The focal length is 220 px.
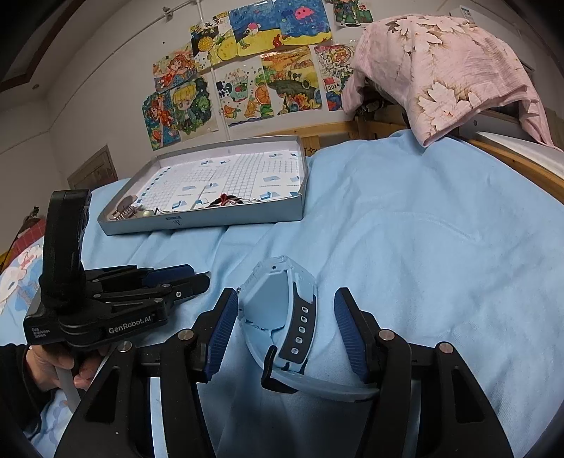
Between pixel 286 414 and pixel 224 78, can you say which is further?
pixel 224 78

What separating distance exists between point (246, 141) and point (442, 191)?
0.39 meters

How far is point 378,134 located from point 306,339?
0.90 metres

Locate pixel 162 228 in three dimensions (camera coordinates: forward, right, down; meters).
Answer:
(0.269, -0.168, -0.012)

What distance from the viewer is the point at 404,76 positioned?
0.27 m

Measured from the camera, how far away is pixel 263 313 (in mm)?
125

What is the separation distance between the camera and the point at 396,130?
563mm

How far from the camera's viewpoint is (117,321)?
0.323 feet

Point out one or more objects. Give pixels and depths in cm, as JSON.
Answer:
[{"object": "tray", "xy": [229, 215], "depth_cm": 24.9}, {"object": "light blue watch", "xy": [279, 310], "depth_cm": 12.4}]

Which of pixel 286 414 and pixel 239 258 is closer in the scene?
pixel 286 414

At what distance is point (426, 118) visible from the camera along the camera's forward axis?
0.23m

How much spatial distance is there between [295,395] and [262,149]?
1.427ft

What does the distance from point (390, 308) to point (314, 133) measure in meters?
1.04

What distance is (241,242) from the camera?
231 millimetres

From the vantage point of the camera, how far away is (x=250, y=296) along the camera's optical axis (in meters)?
0.13

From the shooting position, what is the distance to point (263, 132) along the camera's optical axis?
3.420 ft

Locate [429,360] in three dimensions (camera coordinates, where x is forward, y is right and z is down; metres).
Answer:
(0.058, 0.054, 0.046)
